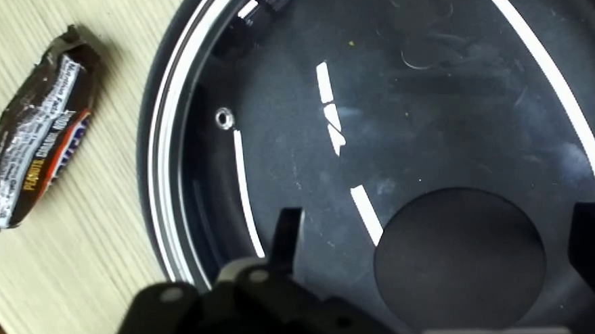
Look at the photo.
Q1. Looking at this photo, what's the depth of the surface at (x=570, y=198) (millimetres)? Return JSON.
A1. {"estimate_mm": 267}

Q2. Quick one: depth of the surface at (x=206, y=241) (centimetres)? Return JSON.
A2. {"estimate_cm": 27.5}

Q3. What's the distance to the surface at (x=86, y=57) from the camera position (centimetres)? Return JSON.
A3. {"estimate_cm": 27.1}

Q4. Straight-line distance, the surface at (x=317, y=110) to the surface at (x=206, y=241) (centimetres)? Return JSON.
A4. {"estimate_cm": 9.4}

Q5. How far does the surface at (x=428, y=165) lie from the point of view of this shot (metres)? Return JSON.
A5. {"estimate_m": 0.276}

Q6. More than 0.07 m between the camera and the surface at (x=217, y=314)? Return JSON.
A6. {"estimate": true}

